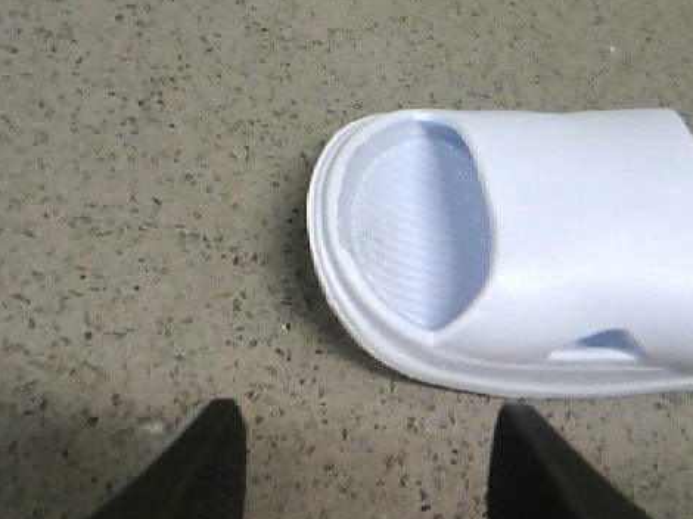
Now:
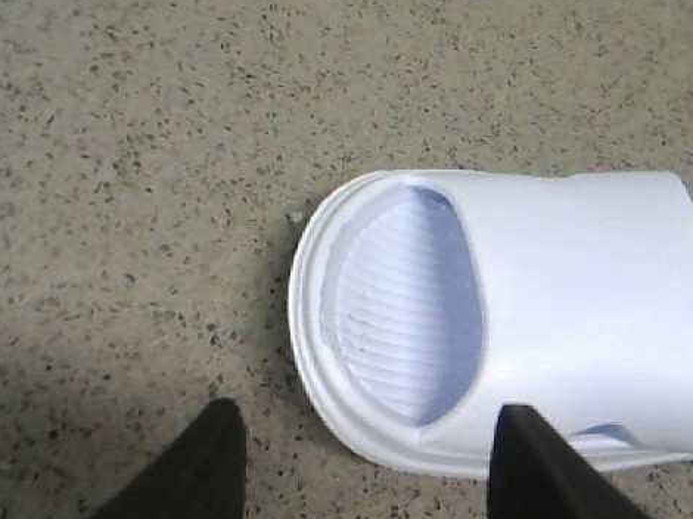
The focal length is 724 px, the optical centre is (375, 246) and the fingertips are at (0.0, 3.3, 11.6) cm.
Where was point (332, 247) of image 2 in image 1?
[347, 165]
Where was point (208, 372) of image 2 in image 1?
[232, 288]
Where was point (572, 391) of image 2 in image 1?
[577, 298]
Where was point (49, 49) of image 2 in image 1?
out of view
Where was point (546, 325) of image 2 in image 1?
[551, 238]
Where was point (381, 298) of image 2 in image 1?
[393, 222]
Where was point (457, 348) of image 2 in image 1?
[467, 269]
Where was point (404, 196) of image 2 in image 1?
[414, 133]
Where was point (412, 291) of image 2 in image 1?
[423, 219]
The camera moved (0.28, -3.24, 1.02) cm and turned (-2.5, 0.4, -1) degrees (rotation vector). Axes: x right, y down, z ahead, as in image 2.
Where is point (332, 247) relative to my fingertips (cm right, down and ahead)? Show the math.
Same point in image 1: (347, 165)
Lens distortion: small
Without the rotation = (347, 165) rotated by (2.5, -0.4, 1) degrees = (343, 132)
Parallax in y = 132 - 247 = -115 px
Pixels from centre = 132 - 246 = -114 px
Depth = (focal length * move down - pixels from centre * move ahead) / parallax = (724 * (-3.24) - (-114) * 1.02) / (-115) = (-2345.76 - (-116.28)) / (-115) = -2229.48 / (-115) = 19.4 cm
Right of the camera = (x - centre x) * depth / focal length = (332 - 375) * 19.4 / 724 = -1.2 cm
Down from the camera = (y - centre y) * depth / focal length = (247 - 246) * 19.4 / 724 = 0.0 cm
From the fingertips = (right, down, depth) - fingertips = (-1.2, 0.0, 19.4) - (0.0, 3.3, 11.6) = (-1.2, -3.3, 7.8) cm
Between the fingers? no
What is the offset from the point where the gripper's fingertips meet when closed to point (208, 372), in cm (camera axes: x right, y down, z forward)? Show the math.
Same point in image 1: (232, 288)
Lens distortion: small
Without the rotation = (232, 288) rotated by (2.5, -0.4, 1) degrees = (227, 254)
Parallax in y = 254 - 372 = -118 px
Pixels from centre = 254 - 246 = 8 px
Depth = (focal length * move down - pixels from centre * move ahead) / parallax = (724 * (-3.24) - 8 * 1.02) / (-118) = (-2345.76 - 8.16) / (-118) = -2353.92 / (-118) = 19.9 cm
Right of the camera = (x - centre x) * depth / focal length = (208 - 375) * 19.9 / 724 = -4.6 cm
Down from the camera = (y - centre y) * depth / focal length = (372 - 246) * 19.9 / 724 = 3.5 cm
From the fingertips = (right, down, depth) - fingertips = (-4.6, 3.5, 19.9) - (0.0, 3.3, 11.6) = (-4.6, 0.2, 8.3) cm
Between the fingers? no
